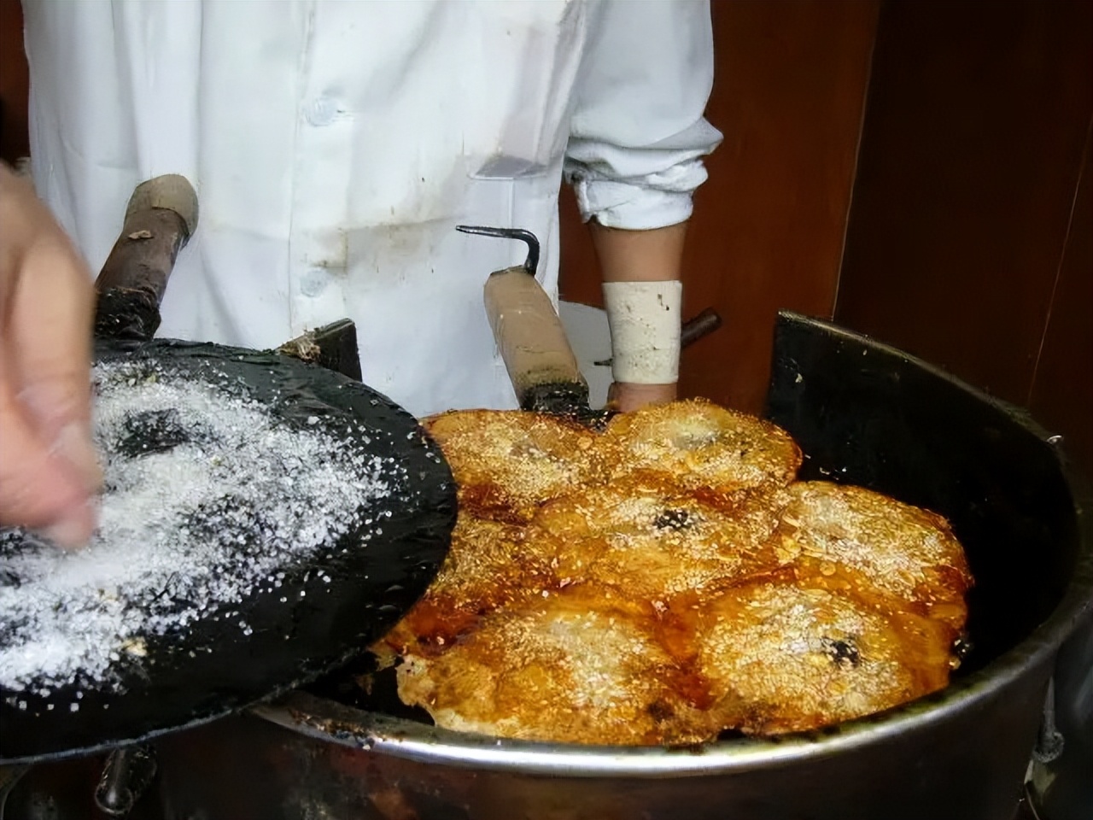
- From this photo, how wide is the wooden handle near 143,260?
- 4 centimeters
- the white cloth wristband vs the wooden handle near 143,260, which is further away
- the white cloth wristband
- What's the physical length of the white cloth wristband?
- 9 centimeters
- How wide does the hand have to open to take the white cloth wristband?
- 6 centimeters
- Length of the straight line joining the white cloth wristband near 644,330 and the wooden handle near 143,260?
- 46 centimeters
